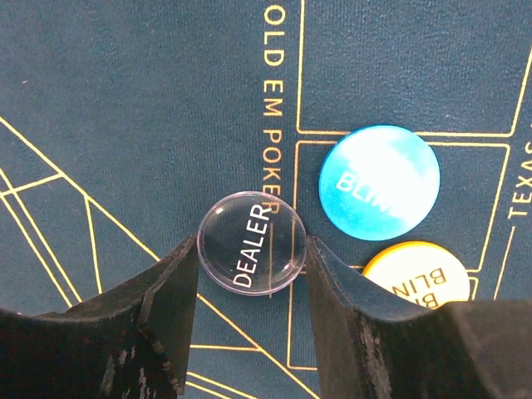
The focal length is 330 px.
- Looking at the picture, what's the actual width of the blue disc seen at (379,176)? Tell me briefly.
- About 2.0 inches.
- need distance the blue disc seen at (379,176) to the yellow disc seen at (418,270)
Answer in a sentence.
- That's roughly 1.9 inches.
